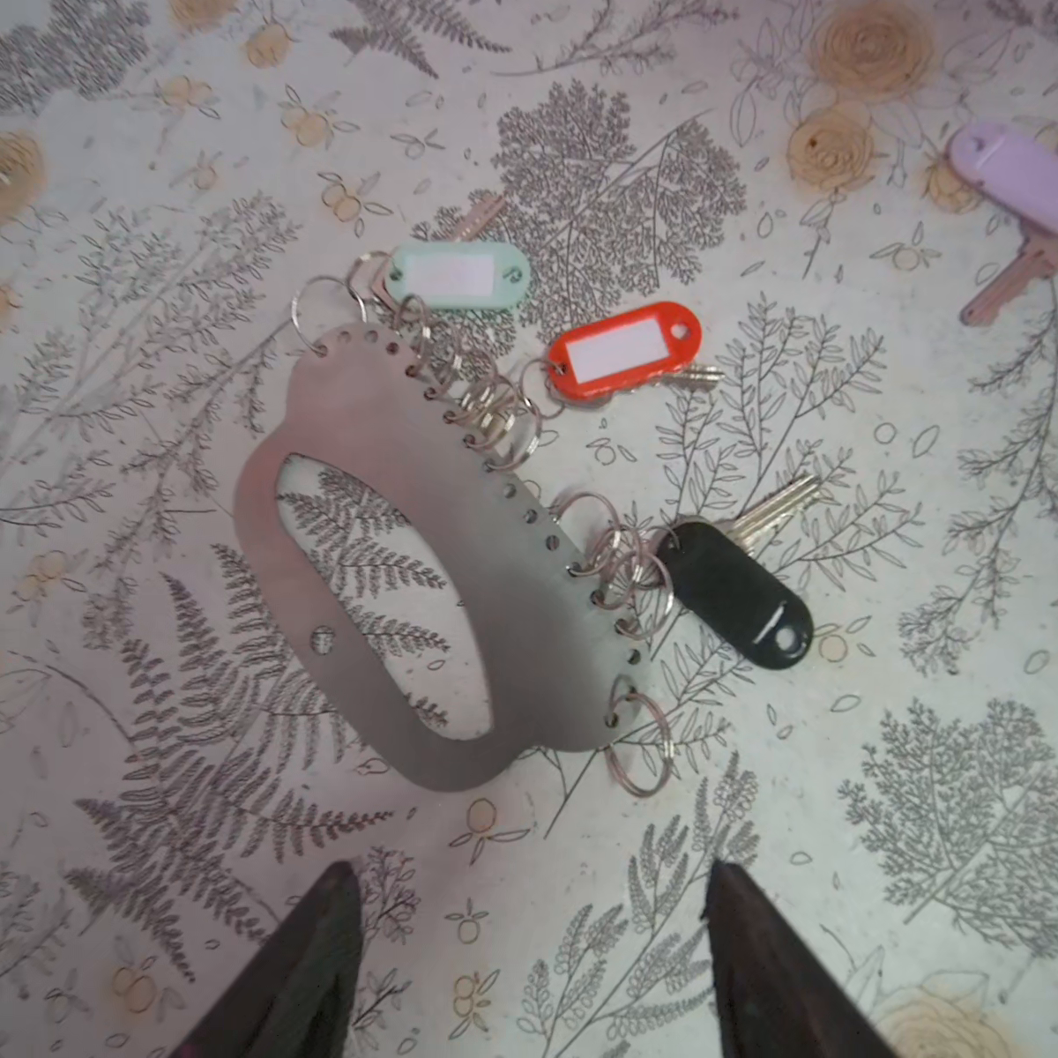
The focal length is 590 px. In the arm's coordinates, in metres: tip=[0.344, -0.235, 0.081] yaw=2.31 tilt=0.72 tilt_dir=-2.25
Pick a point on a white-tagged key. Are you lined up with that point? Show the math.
White-tagged key: at (458, 275)
Where the gripper would land if lowered straight down: (566, 820)
Gap right in the picture ≈ -0.033 m
Gap up in the picture ≈ 0.160 m
Picture right, in the arm's axes = (cos(yaw), sin(yaw)) = (cos(2.31), sin(2.31)) = (-0.674, 0.739)
Picture up, in the arm's axes = (-sin(yaw), cos(yaw)) = (-0.739, -0.674)
Move = gap right × picture right + gap up × picture up = -0.033 × (-0.674, 0.739) + 0.160 × (-0.739, -0.674) = (-0.096, -0.132) m
New position = tip + move = (0.344, -0.235) + (-0.096, -0.132) = (0.248, -0.367) m
Distance to move = √((-0.096)² + (-0.132)²) = 0.163 m
Lined up (within 0.02 m)? 0.163 ≥ 0.02, so no
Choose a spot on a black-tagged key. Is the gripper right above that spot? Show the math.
Black-tagged key: at (737, 596)
Where the gripper would land if lowered straight down: (566, 820)
Gap right in the picture ≈ 0.048 m
Gap up in the picture ≈ 0.056 m
Picture right, in the arm's axes = (cos(yaw), sin(yaw)) = (cos(2.31), sin(2.31)) = (-0.674, 0.739)
Picture up, in the arm's axes = (-sin(yaw), cos(yaw)) = (-0.739, -0.674)
Move = gap right × picture right + gap up × picture up = 0.048 × (-0.674, 0.739) + 0.056 × (-0.739, -0.674) = (-0.074, -0.002) m
New position = tip + move = (0.344, -0.235) + (-0.074, -0.002) = (0.270, -0.237) m
Distance to move = √((-0.074)² + (-0.002)²) = 0.074 m
Lined up (within 0.02 m)? 0.074 ≥ 0.02, so no
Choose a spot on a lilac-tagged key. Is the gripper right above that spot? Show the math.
Lilac-tagged key: at (1022, 178)
Where the gripper would land if lowered straight down: (566, 820)
Gap right in the picture ≈ 0.146 m
Gap up in the picture ≈ 0.178 m
Picture right, in the arm's axes = (cos(yaw), sin(yaw)) = (cos(2.31), sin(2.31)) = (-0.674, 0.739)
Picture up, in the arm's axes = (-sin(yaw), cos(yaw)) = (-0.739, -0.674)
Move = gap right × picture right + gap up × picture up = 0.146 × (-0.674, 0.739) + 0.178 × (-0.739, -0.674) = (-0.230, -0.012) m
New position = tip + move = (0.344, -0.235) + (-0.230, -0.012) = (0.114, -0.247) m
Distance to move = √((-0.230)² + (-0.012)²) = 0.230 m
Lined up (within 0.02 m)? 0.230 ≥ 0.02, so no
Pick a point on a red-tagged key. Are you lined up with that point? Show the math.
Red-tagged key: at (622, 352)
Where the gripper would land if lowered straight down: (566, 820)
Gap right in the picture ≈ 0.020 m
Gap up in the picture ≈ 0.130 m
Picture right, in the arm's axes = (cos(yaw), sin(yaw)) = (cos(2.31), sin(2.31)) = (-0.674, 0.739)
Picture up, in the arm's axes = (-sin(yaw), cos(yaw)) = (-0.739, -0.674)
Move = gap right × picture right + gap up × picture up = 0.020 × (-0.674, 0.739) + 0.130 × (-0.739, -0.674) = (-0.110, -0.073) m
New position = tip + move = (0.344, -0.235) + (-0.110, -0.073) = (0.234, -0.308) m
Distance to move = √((-0.110)² + (-0.073)²) = 0.132 m
Lined up (within 0.02 m)? 0.132 ≥ 0.02, so no
